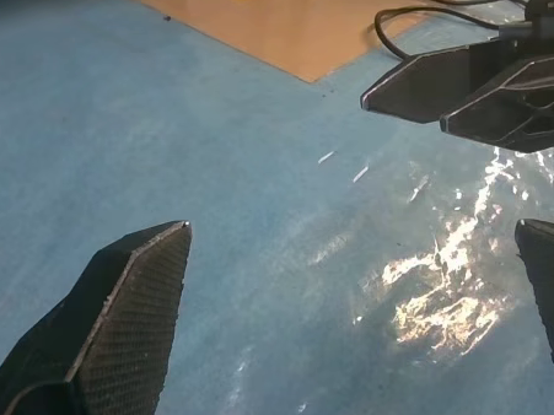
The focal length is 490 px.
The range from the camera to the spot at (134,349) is 7.7 centimetres.
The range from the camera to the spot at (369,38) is 48.5 centimetres.
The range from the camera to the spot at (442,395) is 19.2 centimetres.
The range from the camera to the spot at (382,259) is 24.7 centimetres.
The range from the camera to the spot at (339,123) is 34.5 centimetres.
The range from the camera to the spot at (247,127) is 32.1 centimetres.
